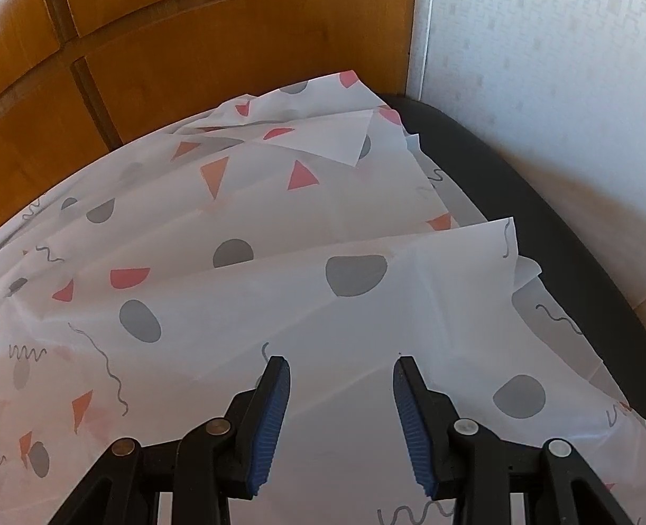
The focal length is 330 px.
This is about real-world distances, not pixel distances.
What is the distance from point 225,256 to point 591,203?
33.1 centimetres

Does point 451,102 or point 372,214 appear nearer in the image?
point 372,214

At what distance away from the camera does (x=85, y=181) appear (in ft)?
0.95

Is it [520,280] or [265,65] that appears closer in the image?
[520,280]

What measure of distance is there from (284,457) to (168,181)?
0.22m

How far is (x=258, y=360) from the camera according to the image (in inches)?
7.08

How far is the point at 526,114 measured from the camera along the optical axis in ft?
0.86

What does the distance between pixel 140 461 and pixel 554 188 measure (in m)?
0.37

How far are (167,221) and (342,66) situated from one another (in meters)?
0.28

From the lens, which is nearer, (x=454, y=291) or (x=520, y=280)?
(x=454, y=291)

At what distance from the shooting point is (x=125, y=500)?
0.151 ft

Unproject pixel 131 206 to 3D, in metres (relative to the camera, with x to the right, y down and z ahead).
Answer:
(-0.158, -0.047, 0.233)

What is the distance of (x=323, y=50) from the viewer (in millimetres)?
328

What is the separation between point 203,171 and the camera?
0.25 metres

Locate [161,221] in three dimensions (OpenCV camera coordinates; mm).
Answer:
(-132, -34, 242)

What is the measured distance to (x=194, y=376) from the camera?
0.598ft

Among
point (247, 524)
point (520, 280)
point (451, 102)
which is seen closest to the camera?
point (247, 524)

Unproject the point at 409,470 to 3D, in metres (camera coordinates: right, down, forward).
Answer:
(0.046, 0.113, 0.146)

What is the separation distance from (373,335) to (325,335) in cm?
2.6

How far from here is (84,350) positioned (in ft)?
0.64

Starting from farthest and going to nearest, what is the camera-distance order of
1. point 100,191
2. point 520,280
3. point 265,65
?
1. point 265,65
2. point 100,191
3. point 520,280

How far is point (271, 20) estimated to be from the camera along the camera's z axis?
0.28 meters

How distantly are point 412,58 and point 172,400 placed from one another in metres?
0.48
